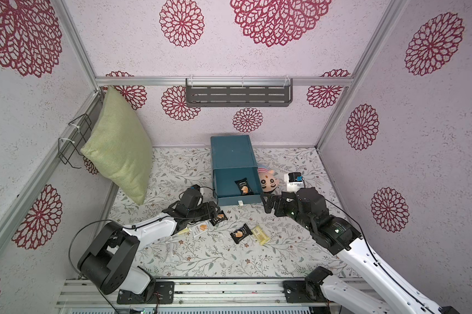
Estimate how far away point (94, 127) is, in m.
0.812
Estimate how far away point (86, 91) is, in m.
0.928
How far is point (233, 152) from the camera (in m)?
0.912
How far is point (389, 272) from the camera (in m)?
0.441
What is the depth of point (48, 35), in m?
0.703
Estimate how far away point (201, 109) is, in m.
1.094
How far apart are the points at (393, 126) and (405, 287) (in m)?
0.598
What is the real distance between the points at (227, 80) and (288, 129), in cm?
49.4
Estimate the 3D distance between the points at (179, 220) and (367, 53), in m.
1.007
